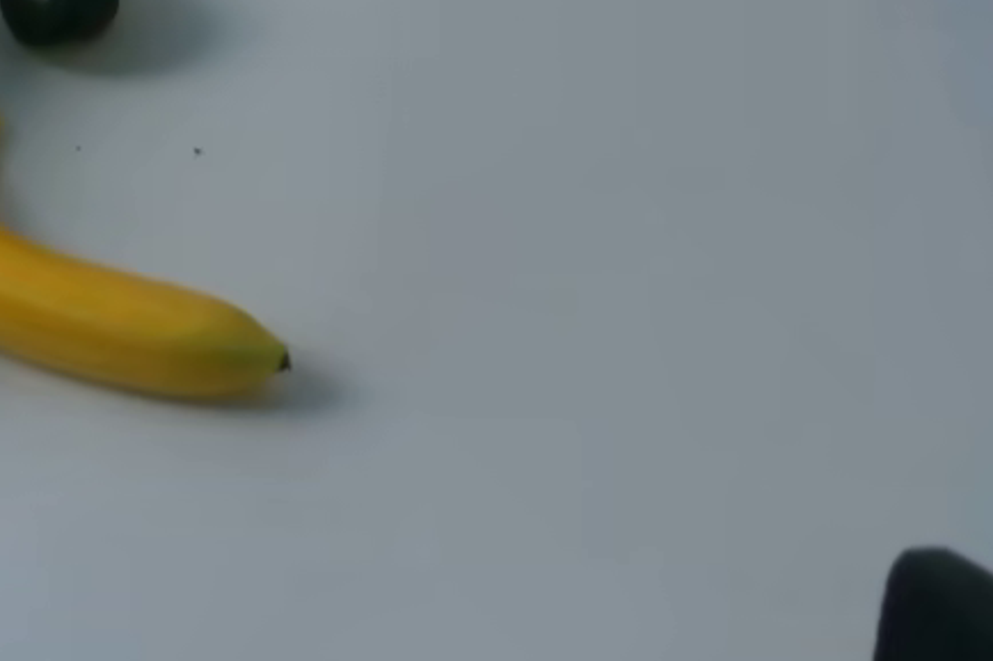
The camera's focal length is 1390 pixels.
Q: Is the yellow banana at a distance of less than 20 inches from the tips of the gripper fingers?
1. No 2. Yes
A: 2
